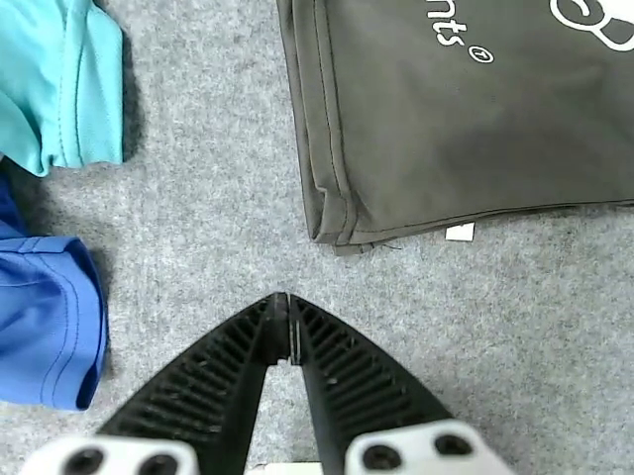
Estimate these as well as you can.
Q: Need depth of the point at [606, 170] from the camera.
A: 22.6 cm
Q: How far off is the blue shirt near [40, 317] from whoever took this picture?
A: 23.4 cm
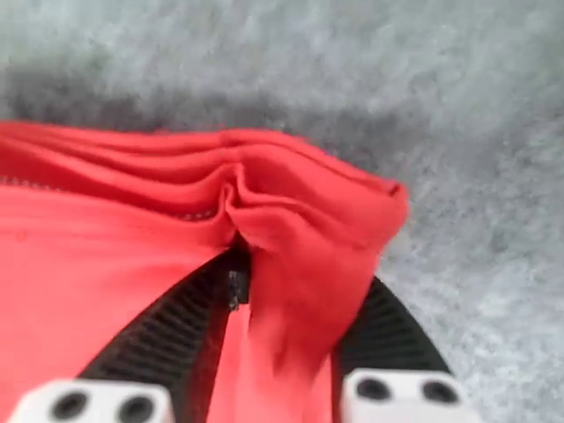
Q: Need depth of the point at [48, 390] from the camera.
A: 7.3 cm
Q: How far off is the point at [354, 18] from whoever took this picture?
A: 9.7 cm
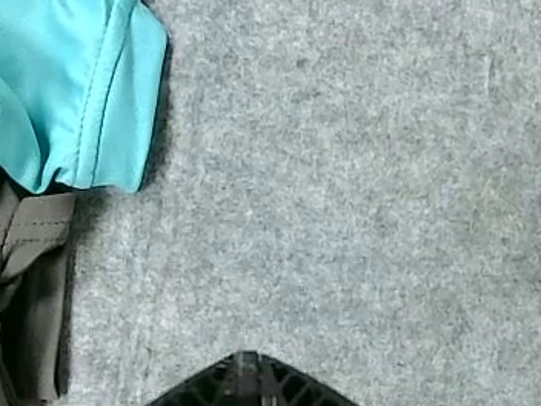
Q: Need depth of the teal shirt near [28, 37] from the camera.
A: 27.5 cm
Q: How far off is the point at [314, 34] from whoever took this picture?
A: 28.8 cm
